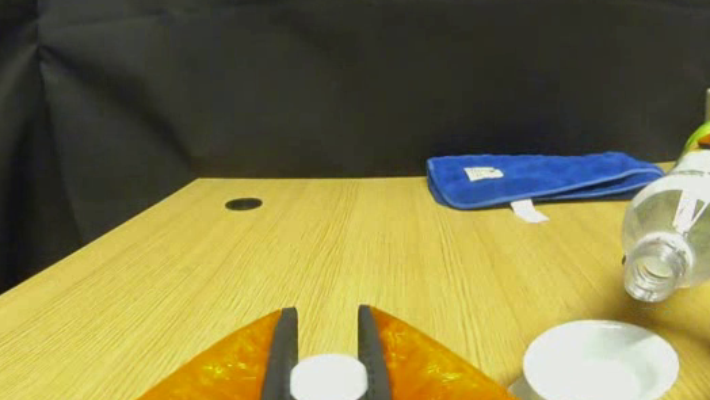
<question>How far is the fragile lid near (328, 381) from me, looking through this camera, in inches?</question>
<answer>Its depth is about 4.4 in.</answer>
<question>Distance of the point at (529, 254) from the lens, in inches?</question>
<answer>Approximately 17.5 in.</answer>
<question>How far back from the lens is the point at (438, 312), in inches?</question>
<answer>It's about 14.1 in away.</answer>
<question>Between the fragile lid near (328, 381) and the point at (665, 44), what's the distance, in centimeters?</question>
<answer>Roughly 74.0 cm in a straight line.</answer>
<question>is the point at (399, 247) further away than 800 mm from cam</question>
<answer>No.</answer>
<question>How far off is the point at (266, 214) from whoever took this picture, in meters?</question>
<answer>About 0.589 m from the camera.</answer>
